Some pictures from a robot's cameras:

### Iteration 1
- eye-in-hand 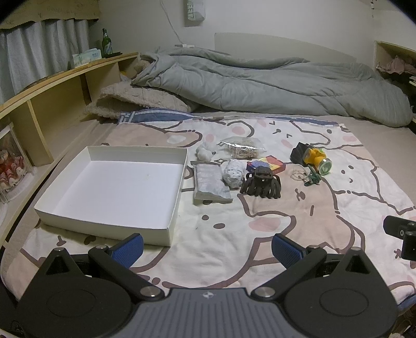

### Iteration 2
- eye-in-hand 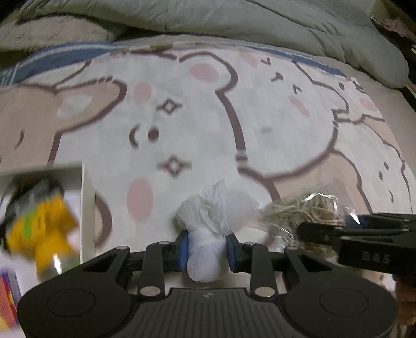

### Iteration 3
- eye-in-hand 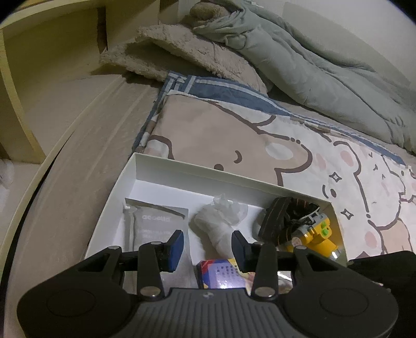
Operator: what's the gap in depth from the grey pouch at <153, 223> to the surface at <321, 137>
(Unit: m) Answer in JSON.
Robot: {"result_m": 0.22}
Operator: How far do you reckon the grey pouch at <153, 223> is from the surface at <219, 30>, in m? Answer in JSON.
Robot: {"result_m": 0.48}
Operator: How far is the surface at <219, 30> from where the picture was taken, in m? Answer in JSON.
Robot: {"result_m": 0.37}
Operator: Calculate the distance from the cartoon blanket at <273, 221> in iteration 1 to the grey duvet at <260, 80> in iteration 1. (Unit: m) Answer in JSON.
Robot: {"result_m": 0.78}
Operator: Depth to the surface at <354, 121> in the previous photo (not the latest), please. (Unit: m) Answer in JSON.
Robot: {"result_m": 0.32}
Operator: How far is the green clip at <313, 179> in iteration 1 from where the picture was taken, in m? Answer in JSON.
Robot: {"result_m": 0.44}
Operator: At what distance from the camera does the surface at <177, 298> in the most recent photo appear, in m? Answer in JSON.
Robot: {"result_m": 0.06}
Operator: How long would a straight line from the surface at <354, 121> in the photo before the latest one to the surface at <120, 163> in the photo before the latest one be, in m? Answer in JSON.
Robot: {"result_m": 0.45}
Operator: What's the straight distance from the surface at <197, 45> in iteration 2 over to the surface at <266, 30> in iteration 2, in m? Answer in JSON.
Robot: {"result_m": 0.30}
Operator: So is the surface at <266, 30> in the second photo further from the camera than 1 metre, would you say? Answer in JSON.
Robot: {"result": false}
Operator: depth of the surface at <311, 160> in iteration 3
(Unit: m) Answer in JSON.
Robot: {"result_m": 0.40}
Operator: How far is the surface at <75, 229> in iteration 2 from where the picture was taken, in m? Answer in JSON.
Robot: {"result_m": 0.16}
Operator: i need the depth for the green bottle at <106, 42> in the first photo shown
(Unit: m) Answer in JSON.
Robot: {"result_m": 0.91}
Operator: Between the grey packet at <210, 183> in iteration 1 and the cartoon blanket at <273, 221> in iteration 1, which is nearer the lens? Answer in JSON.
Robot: {"result": "cartoon blanket"}
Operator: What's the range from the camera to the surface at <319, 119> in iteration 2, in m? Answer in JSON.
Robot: {"result_m": 0.29}
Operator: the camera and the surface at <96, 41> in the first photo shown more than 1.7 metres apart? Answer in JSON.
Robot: {"result": false}
